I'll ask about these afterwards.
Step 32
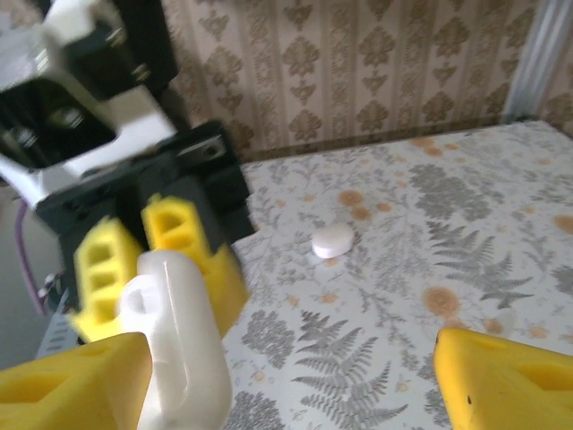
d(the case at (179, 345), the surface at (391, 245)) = 418 mm.
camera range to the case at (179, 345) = 100 mm.
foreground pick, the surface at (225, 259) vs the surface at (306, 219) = The surface at (225, 259).
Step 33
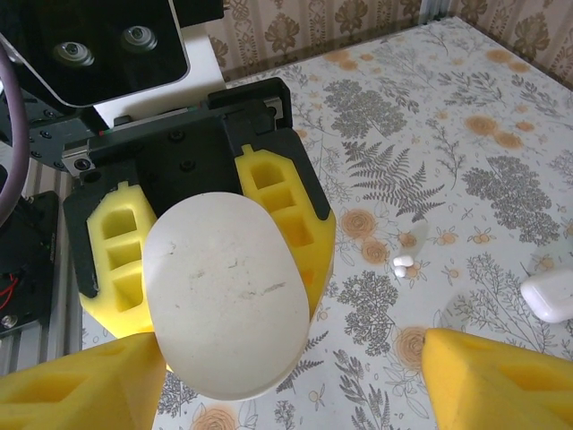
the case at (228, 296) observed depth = 90 mm.
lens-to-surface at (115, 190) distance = 119 mm.
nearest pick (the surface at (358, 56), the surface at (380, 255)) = The surface at (380, 255).
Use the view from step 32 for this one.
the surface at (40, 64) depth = 106 mm.
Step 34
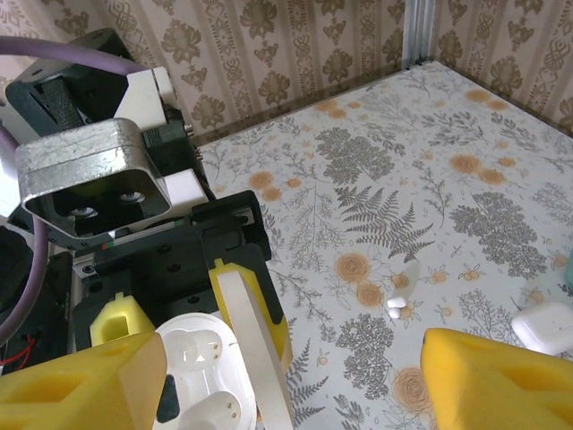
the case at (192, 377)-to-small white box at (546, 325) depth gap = 195 mm.
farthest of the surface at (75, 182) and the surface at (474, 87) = The surface at (474, 87).
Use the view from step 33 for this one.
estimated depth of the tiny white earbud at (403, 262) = 357 mm.
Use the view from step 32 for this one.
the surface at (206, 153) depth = 172 mm.
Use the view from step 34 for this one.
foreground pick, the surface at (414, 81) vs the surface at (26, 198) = The surface at (26, 198).
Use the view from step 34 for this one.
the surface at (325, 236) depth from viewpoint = 463 mm.
